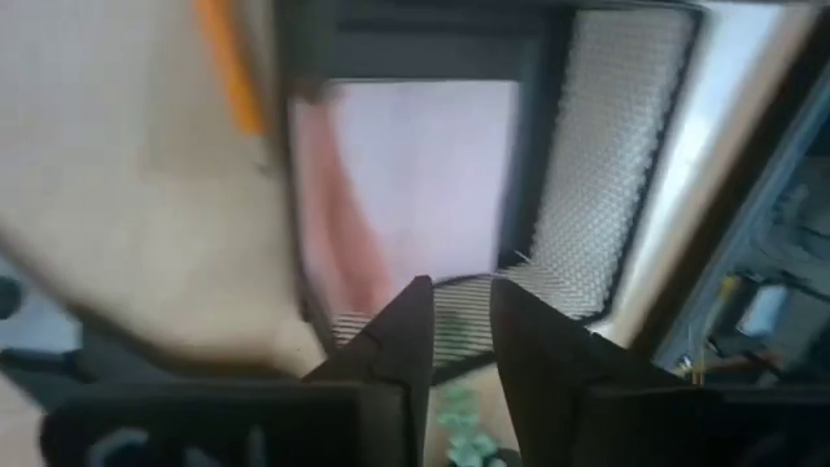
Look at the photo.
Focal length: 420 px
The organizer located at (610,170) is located 7.8 cm from the end effector's fingertips.
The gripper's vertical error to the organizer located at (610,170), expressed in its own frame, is 2.5 cm up.
